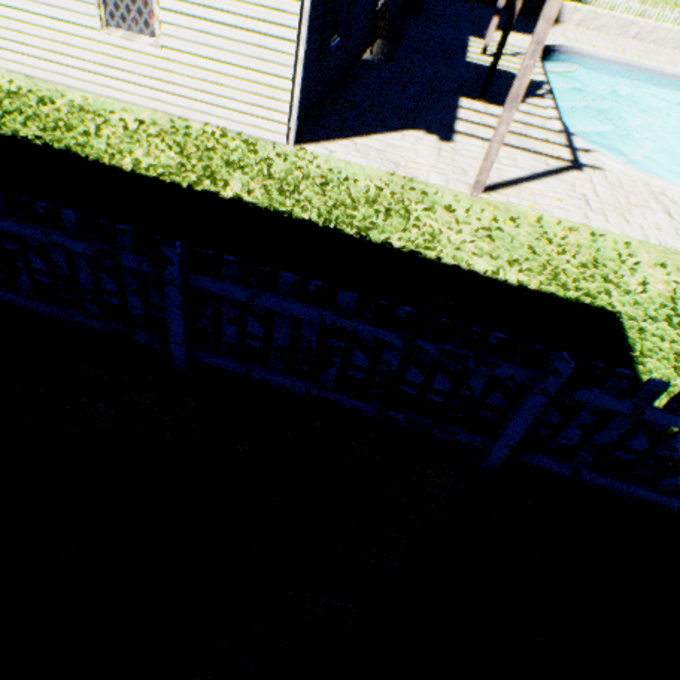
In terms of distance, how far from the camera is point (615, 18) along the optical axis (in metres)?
20.8

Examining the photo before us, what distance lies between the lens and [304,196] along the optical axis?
6429mm

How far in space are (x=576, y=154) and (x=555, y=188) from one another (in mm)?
2069

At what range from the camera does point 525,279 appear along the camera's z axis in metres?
6.12

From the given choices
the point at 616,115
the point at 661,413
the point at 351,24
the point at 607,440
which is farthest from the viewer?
the point at 616,115

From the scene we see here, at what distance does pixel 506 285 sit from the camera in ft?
19.5

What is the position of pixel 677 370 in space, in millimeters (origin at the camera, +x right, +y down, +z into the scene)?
(3615, 300, 5291)

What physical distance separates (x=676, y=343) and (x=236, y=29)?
7.04 meters

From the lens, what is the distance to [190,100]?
7.32m

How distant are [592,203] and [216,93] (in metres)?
6.39

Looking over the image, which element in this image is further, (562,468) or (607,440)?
(562,468)

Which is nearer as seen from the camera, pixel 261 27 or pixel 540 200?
pixel 261 27

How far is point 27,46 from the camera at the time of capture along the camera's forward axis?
288 inches

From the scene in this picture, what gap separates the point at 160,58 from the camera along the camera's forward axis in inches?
275

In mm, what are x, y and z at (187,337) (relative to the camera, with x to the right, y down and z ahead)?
(-1238, -35, 3798)

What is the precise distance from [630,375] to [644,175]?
8113 mm

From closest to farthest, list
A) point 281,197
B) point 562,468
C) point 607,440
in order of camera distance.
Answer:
1. point 607,440
2. point 562,468
3. point 281,197

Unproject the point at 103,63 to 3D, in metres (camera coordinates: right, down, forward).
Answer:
(-3.79, -4.44, 7.21)

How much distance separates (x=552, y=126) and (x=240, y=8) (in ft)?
24.5

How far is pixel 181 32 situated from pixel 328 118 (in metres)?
2.93

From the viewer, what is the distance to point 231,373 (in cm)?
404

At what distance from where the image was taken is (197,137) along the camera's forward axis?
706 cm

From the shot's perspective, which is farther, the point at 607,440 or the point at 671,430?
the point at 671,430
